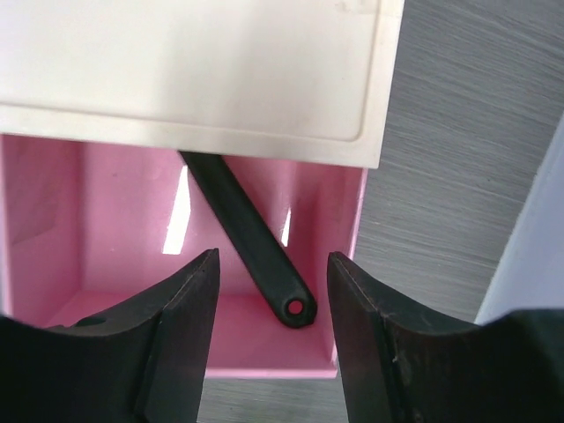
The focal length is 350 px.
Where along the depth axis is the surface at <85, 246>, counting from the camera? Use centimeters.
Roughly 20.8 cm.
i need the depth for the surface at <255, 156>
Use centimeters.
Roughly 13.6 cm.
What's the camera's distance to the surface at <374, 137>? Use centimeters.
Roughly 14.1 cm.
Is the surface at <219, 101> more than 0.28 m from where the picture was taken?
No.
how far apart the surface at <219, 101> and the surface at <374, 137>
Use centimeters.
Roughly 6.4 cm.
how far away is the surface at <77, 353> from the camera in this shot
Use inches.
Roughly 1.9 in.
